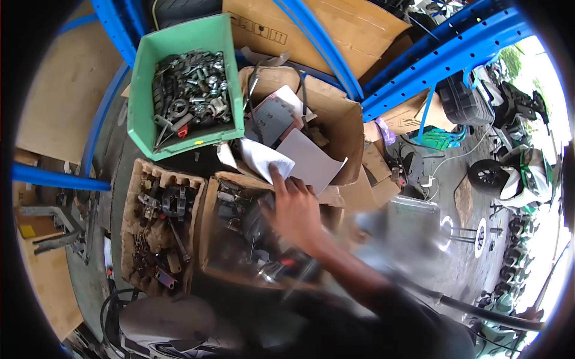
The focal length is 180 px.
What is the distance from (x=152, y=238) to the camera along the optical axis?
0.373 metres

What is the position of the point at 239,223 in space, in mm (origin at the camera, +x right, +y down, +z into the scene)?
(-159, 106, 503)

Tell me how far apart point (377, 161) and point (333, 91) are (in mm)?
275

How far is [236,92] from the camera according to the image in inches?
9.48

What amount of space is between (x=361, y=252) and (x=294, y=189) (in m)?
0.509

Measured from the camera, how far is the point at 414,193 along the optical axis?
0.728 meters

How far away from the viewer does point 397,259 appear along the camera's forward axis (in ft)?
2.379

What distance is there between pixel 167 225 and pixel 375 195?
657mm

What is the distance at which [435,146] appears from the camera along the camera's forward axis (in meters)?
0.714

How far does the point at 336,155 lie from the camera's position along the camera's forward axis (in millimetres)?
528

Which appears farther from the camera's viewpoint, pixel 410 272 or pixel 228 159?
pixel 410 272

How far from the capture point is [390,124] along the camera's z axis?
1.936 ft

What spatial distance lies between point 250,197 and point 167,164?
0.955 feet

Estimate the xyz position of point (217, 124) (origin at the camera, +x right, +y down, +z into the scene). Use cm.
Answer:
(-15.7, -12.6, 33.6)

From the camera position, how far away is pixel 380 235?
0.694m

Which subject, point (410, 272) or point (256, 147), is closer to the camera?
point (256, 147)

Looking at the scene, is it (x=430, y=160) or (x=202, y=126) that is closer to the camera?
(x=202, y=126)

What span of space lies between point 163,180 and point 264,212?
29.8 cm

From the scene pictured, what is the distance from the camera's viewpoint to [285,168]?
379 millimetres

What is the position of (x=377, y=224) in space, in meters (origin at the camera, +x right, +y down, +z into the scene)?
(0.336, 0.153, 0.687)

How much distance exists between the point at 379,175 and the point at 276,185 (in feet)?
1.258
